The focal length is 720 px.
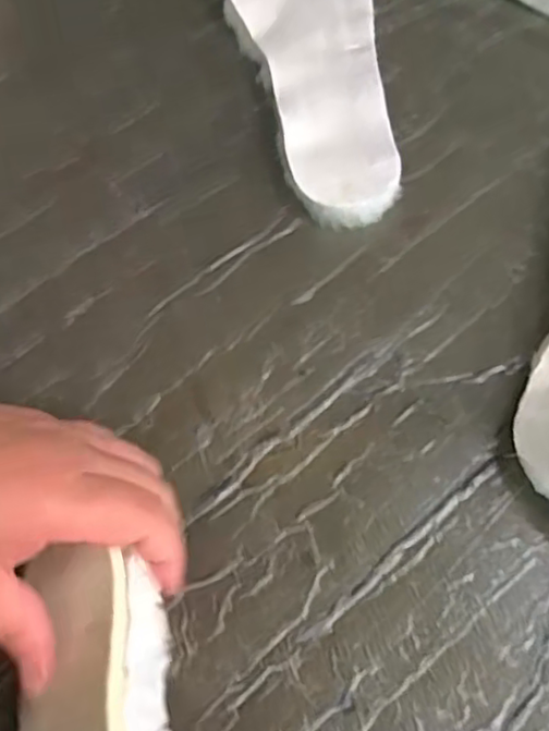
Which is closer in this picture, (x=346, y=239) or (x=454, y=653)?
(x=454, y=653)

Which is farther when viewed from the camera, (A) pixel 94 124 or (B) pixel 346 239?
(A) pixel 94 124

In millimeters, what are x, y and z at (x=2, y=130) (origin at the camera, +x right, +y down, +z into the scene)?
(-177, -154, 474)

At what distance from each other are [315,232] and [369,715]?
254 millimetres

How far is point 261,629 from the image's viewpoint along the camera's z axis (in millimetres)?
323

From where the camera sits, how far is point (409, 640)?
31.8cm

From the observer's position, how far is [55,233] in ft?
1.405

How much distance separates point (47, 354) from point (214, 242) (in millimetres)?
113

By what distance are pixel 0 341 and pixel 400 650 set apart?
261 mm

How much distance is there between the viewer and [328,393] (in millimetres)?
375

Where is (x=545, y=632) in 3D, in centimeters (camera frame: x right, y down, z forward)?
(12.0, 11.8, 31.6)

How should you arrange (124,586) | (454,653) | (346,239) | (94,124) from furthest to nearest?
(94,124), (346,239), (454,653), (124,586)

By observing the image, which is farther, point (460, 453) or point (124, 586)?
point (460, 453)

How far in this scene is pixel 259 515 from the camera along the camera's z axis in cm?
34.7

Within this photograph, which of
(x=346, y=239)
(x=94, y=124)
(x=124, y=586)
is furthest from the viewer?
(x=94, y=124)

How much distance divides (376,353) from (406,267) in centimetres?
5.7

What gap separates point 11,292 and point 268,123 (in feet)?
0.622

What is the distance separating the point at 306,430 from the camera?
1.204 ft

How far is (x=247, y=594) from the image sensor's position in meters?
0.330

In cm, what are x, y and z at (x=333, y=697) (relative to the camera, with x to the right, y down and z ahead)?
(2.6, 14.2, 30.9)

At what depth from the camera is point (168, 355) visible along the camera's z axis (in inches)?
15.33

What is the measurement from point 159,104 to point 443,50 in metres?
0.195

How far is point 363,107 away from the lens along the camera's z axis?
438 millimetres
